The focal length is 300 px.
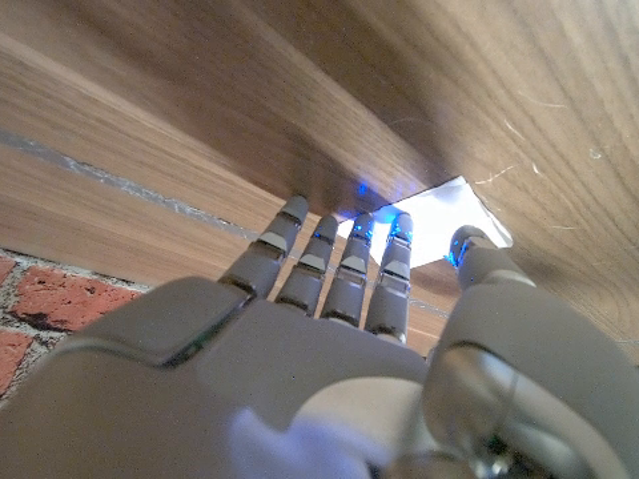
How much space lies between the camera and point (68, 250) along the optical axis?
361mm

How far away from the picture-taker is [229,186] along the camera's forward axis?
197 mm

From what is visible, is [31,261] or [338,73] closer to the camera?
[338,73]

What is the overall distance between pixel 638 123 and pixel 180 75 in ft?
0.615

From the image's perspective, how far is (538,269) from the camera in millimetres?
219

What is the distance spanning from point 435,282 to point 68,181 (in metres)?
0.295

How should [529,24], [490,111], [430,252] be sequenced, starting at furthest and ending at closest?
[430,252], [490,111], [529,24]

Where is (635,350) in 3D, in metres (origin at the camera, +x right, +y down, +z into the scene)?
(0.506, 0.165, 0.396)

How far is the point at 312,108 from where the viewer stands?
0.133 meters

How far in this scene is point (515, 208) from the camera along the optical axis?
16.1cm

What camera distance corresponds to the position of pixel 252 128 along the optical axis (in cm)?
15.0

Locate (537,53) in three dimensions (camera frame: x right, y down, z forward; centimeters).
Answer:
(7.4, -5.9, 9.2)

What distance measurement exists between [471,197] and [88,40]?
0.598 ft

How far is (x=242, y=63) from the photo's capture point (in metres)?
0.122

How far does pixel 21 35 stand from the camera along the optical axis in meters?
0.135

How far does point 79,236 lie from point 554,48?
1.248 ft

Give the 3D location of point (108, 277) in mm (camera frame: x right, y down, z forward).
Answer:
(-267, 47, 429)

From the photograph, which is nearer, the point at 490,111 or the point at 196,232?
the point at 490,111

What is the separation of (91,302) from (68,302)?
0.020 meters

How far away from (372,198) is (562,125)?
3.92 inches

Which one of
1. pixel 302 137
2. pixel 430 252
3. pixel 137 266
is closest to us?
pixel 302 137

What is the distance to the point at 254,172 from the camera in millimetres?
180

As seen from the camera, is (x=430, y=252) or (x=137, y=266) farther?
(x=137, y=266)
